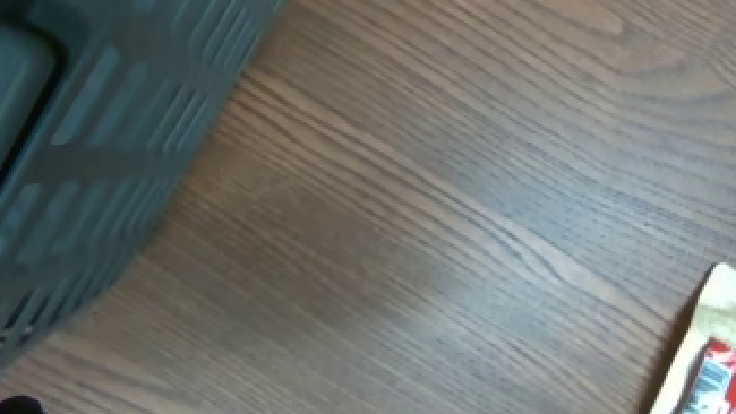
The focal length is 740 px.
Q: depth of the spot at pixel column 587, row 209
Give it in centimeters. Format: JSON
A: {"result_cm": 38.3}
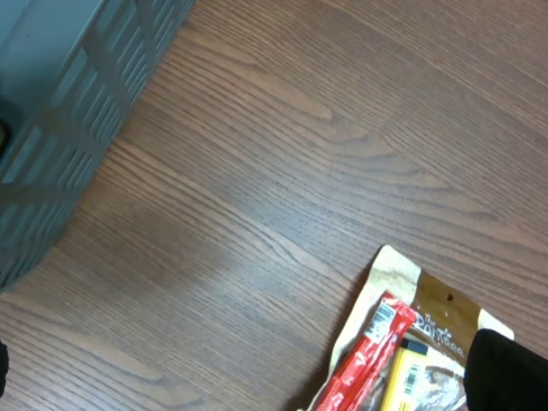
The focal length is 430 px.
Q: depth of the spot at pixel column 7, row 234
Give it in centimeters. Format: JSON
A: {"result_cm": 20.4}
